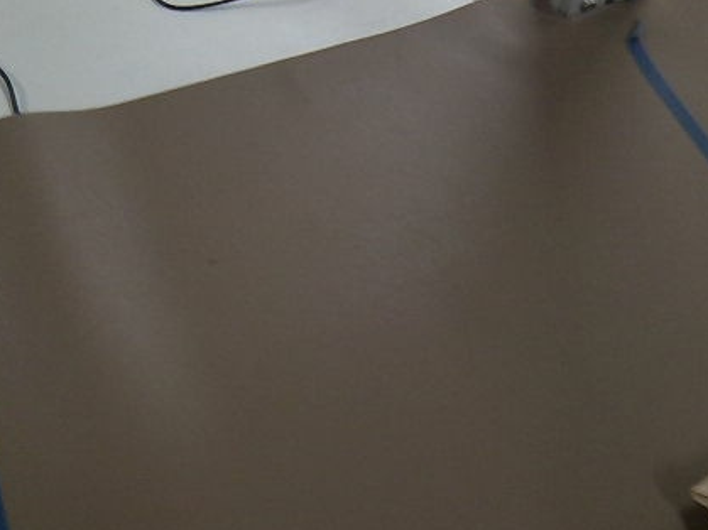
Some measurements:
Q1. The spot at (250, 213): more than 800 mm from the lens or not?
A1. No.

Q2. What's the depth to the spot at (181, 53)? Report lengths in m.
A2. 0.604 m.

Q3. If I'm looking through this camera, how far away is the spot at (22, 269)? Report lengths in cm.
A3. 37.7 cm.

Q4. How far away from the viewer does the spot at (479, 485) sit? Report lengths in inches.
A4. 13.1 in.

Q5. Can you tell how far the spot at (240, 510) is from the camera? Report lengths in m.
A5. 0.321 m.

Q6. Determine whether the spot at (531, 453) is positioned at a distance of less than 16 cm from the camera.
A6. No.

